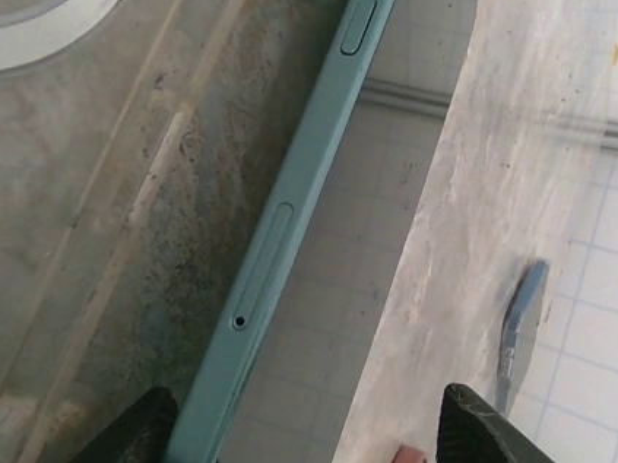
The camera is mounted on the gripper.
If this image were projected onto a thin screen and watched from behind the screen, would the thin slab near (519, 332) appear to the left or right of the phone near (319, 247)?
Left.
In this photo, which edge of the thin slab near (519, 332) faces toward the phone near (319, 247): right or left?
Left.
